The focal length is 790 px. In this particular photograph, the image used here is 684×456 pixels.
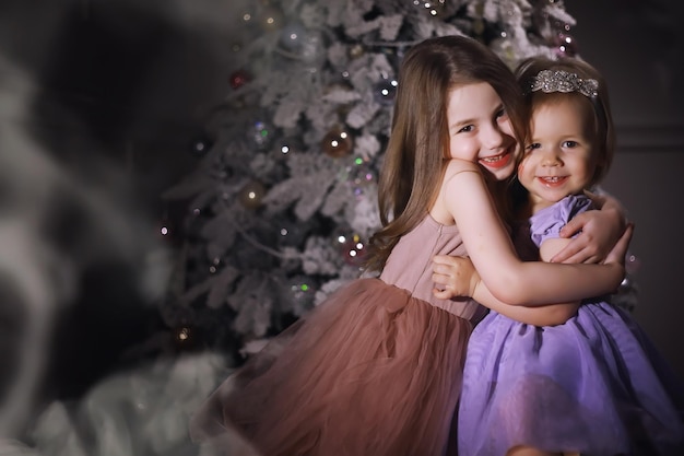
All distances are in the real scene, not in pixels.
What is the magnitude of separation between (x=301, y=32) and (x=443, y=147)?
121cm

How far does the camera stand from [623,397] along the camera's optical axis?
129 cm

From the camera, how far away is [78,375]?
8.02 ft

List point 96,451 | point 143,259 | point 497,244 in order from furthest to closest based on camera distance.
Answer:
1. point 143,259
2. point 96,451
3. point 497,244

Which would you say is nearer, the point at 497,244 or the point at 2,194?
the point at 497,244

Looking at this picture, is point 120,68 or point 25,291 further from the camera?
point 120,68

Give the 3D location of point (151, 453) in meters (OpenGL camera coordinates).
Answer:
(-0.49, -0.57, -2.02)

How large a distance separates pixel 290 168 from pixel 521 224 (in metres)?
1.20

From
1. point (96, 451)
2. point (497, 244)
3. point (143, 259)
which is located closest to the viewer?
point (497, 244)

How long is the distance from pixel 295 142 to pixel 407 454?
1.42 metres

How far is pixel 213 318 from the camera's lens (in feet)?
8.66

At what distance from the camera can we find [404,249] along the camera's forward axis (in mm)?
1484

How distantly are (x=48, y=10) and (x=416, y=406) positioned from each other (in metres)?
1.72

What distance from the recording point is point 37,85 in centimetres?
224

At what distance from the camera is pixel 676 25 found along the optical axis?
3.11 m

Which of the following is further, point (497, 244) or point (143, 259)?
point (143, 259)

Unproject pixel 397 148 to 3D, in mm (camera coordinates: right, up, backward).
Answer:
(106, 154, -1521)

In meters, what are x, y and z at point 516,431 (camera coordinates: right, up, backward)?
(0.27, -0.31, -1.21)

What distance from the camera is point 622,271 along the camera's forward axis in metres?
1.41

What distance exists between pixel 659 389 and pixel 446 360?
351 mm

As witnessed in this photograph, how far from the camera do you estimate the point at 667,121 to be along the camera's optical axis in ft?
10.3

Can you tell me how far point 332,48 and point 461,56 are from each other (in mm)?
1053

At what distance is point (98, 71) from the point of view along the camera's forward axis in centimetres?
262
